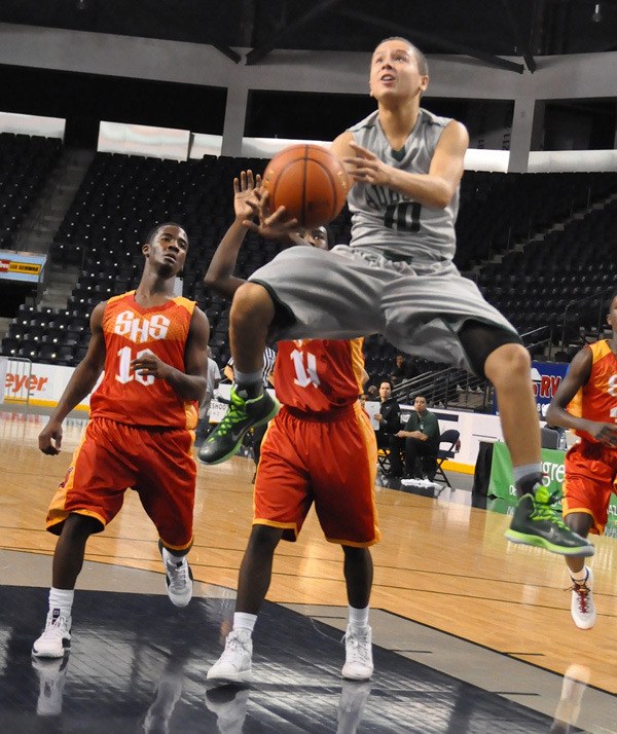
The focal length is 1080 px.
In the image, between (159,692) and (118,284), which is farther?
(118,284)

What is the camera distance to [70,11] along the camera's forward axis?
24.1 meters

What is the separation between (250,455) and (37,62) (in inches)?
556

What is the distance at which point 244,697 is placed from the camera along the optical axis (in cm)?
366

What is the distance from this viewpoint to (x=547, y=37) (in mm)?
21875

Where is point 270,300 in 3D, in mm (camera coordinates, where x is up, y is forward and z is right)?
(193, 3143, -109)

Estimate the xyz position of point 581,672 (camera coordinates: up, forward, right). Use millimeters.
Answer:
(-1353, 4789, 1208)

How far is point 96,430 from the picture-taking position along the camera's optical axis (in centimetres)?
437

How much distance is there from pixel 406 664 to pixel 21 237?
20476mm

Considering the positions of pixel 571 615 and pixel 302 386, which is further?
pixel 571 615

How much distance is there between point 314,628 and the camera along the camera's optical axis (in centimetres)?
496

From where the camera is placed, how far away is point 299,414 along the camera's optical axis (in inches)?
164

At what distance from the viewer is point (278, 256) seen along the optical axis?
336 centimetres

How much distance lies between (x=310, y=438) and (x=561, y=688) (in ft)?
4.91

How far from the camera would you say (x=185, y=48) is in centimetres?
2559

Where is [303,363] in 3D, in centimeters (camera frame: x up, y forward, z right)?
(1, 414, -2)

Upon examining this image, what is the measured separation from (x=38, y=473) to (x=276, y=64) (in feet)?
56.0

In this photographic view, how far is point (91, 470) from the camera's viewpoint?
4.21m

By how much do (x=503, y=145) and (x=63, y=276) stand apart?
1036cm

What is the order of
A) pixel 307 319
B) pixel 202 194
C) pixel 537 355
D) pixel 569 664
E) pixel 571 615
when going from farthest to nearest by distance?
pixel 202 194, pixel 537 355, pixel 571 615, pixel 569 664, pixel 307 319

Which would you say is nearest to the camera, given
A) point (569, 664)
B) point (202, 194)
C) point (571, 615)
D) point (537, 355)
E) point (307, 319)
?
point (307, 319)

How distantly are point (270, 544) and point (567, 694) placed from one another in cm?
138

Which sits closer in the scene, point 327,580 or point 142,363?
point 142,363
